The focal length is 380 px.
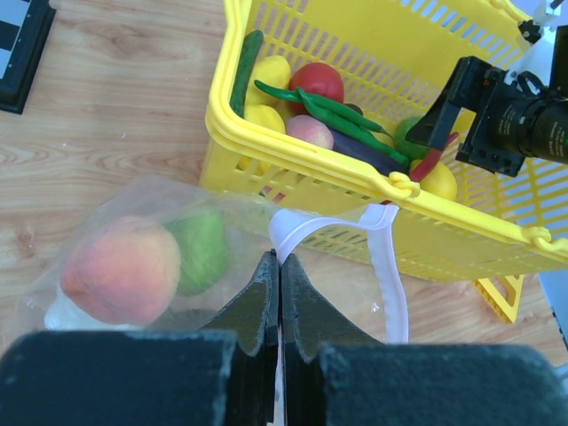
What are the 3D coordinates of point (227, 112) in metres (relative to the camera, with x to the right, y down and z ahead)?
(-0.035, -0.062, 0.237)

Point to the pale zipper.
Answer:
(385,266)

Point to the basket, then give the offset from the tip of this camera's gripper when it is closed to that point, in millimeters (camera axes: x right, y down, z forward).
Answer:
(452, 217), offset (135, -15, 155)

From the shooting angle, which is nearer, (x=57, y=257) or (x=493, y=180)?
(x=57, y=257)

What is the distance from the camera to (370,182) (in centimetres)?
27.1

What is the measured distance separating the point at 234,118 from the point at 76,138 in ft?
0.937

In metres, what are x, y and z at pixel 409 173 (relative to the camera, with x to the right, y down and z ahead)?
(0.185, -0.058, 0.566)

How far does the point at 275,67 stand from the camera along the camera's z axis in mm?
512

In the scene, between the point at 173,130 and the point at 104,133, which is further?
the point at 173,130

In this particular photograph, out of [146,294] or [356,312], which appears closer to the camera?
[146,294]

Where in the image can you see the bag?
(74, 242)

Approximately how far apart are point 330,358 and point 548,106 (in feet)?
1.339

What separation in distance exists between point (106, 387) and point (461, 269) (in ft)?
1.598

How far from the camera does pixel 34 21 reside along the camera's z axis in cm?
42.3

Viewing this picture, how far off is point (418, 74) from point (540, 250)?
1.058 ft

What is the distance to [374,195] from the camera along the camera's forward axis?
0.283m

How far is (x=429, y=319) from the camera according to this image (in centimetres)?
55.4

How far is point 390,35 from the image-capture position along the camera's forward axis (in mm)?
503

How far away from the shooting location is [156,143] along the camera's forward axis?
1.552 feet

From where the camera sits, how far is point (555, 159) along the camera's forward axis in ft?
1.135
